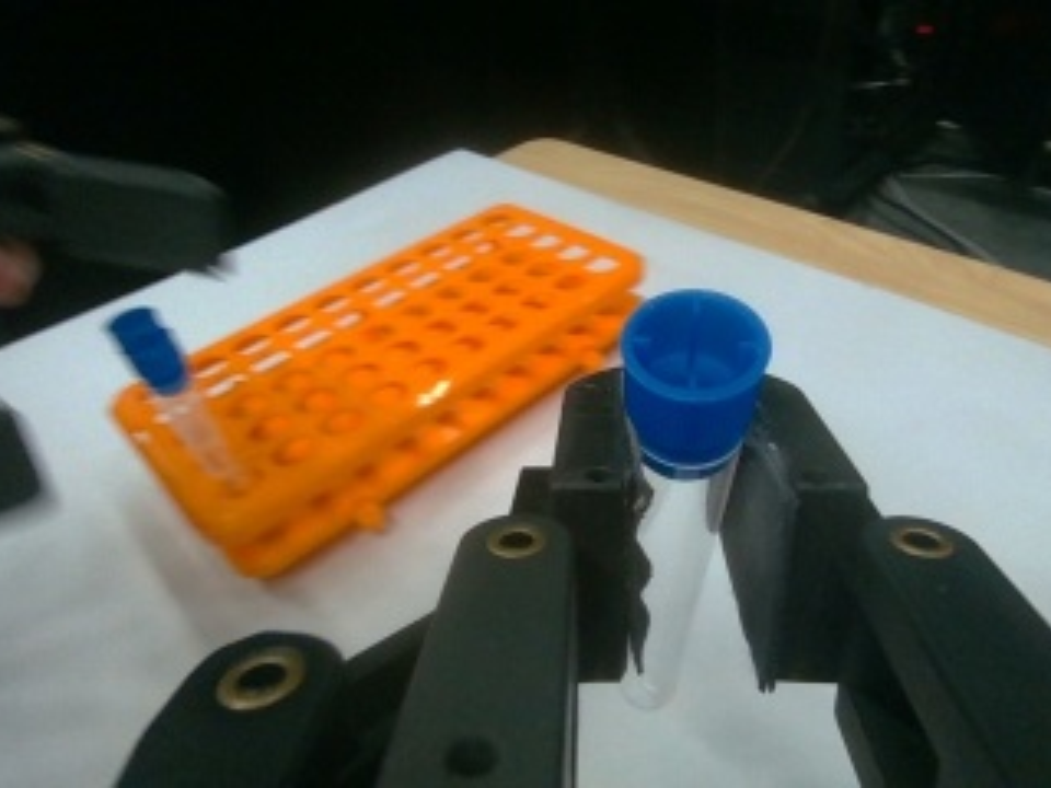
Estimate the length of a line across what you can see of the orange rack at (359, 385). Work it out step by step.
Physical size ~ 23.3 cm
Opposite edges: (176, 495), (638, 264)
Apparent size = sqrt((638 - 176)**2 + (495 - 264)**2) = 517 px
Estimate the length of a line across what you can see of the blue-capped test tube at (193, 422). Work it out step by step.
Physical size ~ 7.3 cm
Opposite edges: (129, 313), (231, 485)
Apparent size = sqrt((231 - 129)**2 + (485 - 313)**2) = 200 px
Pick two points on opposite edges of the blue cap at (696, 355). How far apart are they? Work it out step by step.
Physical size ~ 1.9 cm
Opposite edges: (696, 290), (696, 474)
Apparent size = 474 - 290 = 184 px
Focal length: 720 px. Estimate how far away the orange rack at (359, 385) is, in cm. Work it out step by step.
Depth = focal length * physical size / apparent size = 720 * 23.3 / 517 = 32.4 cm
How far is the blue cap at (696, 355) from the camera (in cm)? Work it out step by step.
Depth = focal length * physical size / apparent size = 720 * 1.9 / 184 = 7.4 cm
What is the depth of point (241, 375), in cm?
33.2
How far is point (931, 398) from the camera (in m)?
0.346
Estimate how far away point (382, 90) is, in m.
1.219
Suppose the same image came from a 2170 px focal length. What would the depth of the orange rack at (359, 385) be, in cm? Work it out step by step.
Depth = focal length * physical size / apparent size = 2170 * 23.3 / 517 = 97.8 cm
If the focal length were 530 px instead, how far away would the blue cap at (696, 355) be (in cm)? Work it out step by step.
Depth = focal length * physical size / apparent size = 530 * 1.9 / 184 = 5.5 cm
